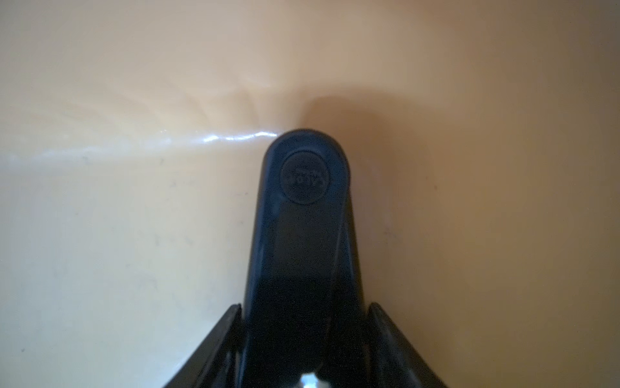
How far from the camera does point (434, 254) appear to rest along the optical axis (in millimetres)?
96

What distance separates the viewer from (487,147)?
9.3 centimetres

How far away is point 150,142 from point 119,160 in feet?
0.063

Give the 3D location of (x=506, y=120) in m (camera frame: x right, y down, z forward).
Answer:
(0.085, -0.028, 0.091)

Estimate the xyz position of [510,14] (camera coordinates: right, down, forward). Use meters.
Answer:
(0.085, -0.069, 0.090)

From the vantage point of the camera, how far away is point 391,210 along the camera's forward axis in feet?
0.320

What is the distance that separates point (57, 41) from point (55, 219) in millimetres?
83

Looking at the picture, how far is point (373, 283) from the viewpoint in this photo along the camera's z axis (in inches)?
3.90

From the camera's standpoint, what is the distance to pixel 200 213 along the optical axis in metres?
0.105

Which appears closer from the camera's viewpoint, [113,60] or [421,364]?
[421,364]

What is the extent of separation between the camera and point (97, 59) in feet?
0.345

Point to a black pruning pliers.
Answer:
[301, 218]

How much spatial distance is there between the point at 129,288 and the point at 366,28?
16.2cm

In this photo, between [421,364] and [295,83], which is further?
[295,83]

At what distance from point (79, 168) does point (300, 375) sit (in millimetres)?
137

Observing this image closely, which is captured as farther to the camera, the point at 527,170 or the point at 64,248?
the point at 64,248

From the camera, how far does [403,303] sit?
0.098m

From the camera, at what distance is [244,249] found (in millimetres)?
104
